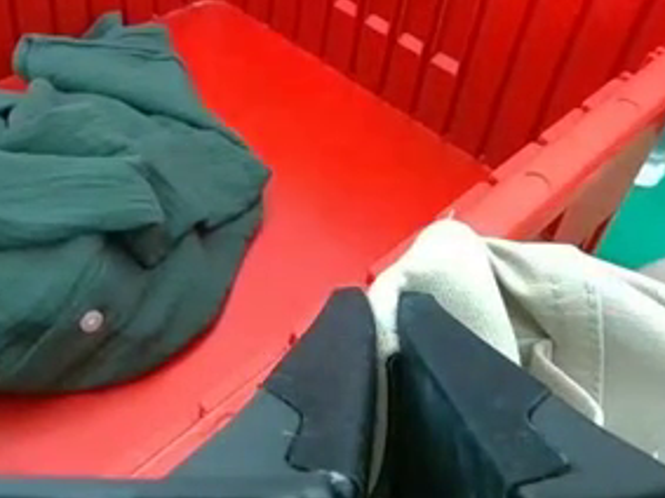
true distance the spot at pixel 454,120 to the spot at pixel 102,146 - 27.1 centimetres
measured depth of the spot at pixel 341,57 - 60.2 centimetres
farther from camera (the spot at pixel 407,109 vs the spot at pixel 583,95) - the spot at pixel 407,109
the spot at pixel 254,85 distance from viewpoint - 58.5 centimetres
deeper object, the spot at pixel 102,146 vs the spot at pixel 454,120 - the spot at pixel 454,120
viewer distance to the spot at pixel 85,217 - 36.3 centimetres
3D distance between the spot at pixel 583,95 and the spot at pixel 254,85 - 24.5 centimetres
